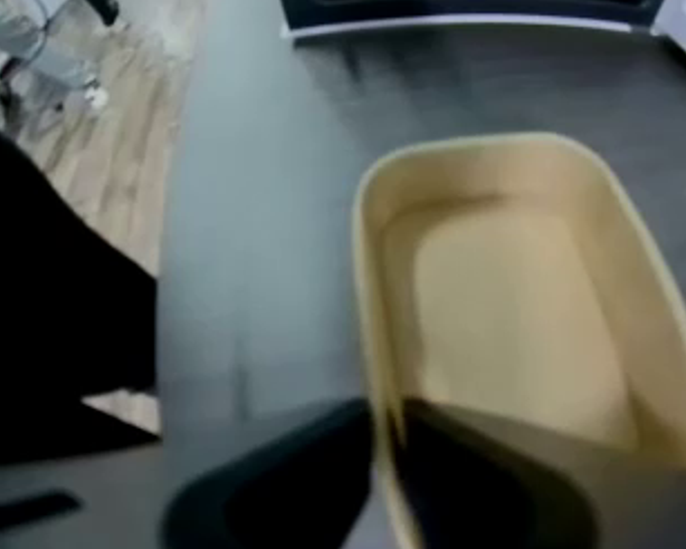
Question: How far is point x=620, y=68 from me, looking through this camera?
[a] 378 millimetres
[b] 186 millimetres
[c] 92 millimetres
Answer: [b]

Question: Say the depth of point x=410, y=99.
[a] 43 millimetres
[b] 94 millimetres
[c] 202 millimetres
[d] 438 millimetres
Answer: [c]

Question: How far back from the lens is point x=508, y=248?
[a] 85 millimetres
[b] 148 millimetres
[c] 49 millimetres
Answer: [b]

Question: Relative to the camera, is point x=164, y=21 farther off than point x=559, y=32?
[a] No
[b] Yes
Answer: [b]

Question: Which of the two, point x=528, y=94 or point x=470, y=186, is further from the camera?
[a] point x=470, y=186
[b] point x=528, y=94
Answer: [b]

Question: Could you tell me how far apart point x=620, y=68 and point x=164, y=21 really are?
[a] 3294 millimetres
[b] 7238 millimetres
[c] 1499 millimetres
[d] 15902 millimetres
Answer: [a]

